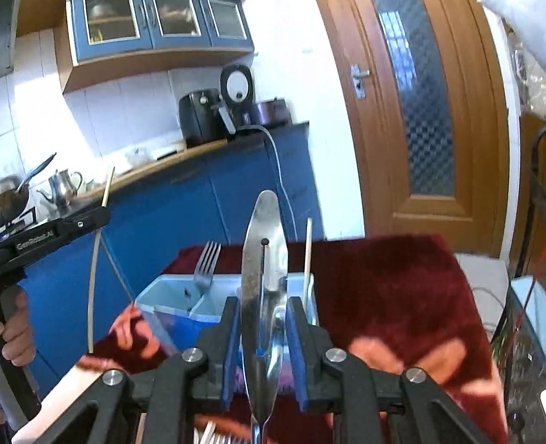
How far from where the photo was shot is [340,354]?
3.02 inches

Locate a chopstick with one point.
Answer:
(307, 253)

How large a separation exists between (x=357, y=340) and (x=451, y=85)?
1271 millimetres

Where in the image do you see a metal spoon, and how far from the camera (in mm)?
(264, 248), 131 mm

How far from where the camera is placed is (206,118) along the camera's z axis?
3.882ft

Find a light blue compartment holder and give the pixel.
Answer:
(173, 305)

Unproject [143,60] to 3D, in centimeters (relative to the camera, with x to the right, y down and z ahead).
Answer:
(-59.5, -77.7, 98.5)

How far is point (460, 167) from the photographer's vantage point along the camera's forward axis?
1.079 metres

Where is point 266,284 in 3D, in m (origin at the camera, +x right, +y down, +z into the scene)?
(-0.003, 0.029, 0.123)

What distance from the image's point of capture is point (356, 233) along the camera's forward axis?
64.69 inches

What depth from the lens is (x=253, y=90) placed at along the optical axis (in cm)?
157.3

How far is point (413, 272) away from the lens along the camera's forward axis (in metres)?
0.359

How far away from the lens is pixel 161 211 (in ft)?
2.771

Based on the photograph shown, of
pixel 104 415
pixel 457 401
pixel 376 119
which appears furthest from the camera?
pixel 376 119

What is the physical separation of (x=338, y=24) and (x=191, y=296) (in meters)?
1.440

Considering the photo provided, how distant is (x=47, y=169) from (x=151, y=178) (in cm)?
61.1

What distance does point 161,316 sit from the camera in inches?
9.10

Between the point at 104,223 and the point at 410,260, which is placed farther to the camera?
the point at 410,260

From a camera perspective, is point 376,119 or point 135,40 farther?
point 376,119

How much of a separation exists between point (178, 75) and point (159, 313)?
155.4cm

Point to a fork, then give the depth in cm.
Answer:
[205, 268], 28.5 cm
